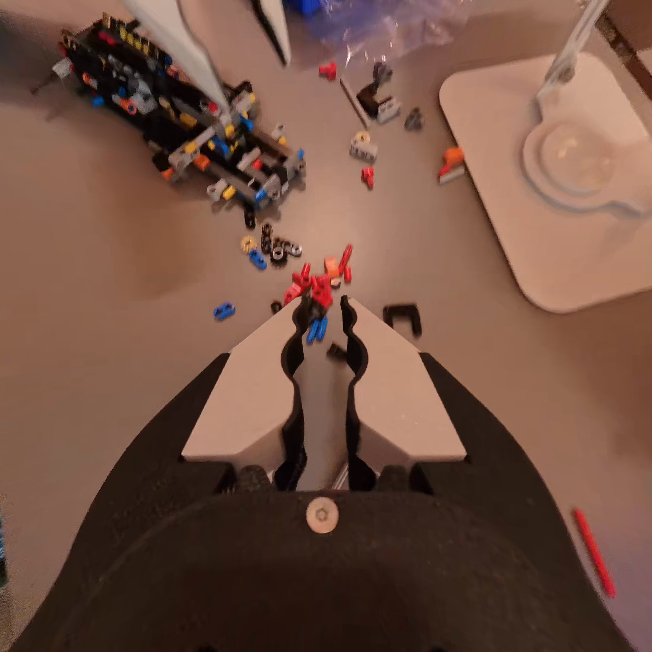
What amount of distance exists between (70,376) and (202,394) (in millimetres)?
173

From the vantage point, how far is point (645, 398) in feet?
0.643

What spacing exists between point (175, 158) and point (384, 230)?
16.3cm

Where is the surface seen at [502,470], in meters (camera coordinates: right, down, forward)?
(0.039, 0.032, 0.061)

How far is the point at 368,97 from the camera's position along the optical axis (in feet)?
0.765

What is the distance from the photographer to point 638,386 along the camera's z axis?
0.197 metres

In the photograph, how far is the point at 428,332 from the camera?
20.0 centimetres

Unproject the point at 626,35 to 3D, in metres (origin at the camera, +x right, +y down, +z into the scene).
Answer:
(0.296, -0.287, 0.270)

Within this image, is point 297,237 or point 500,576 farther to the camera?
point 297,237

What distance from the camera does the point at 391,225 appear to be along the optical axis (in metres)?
0.217

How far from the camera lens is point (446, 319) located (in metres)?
0.203

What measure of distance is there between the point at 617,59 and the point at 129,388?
0.514 meters

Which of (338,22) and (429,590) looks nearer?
(429,590)

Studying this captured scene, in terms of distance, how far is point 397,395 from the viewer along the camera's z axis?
7.8 centimetres

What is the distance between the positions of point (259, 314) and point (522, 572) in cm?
18.1

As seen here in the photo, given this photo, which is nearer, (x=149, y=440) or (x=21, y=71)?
(x=149, y=440)

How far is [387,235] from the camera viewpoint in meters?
0.215

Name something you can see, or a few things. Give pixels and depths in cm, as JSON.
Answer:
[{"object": "long red axle", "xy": [594, 553], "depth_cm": 17.0}]
